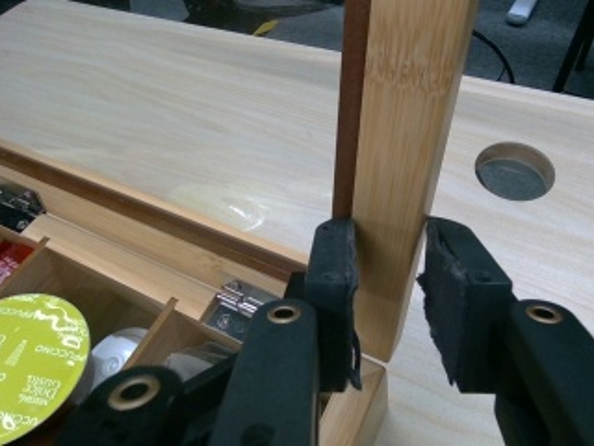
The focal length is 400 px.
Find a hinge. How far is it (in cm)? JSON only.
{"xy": [12, 207], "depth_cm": 18.0}
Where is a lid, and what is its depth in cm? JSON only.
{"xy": [25, 335], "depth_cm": 14.5}
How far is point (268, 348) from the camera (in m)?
0.061
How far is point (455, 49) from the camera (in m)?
0.061
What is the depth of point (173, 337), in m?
0.149
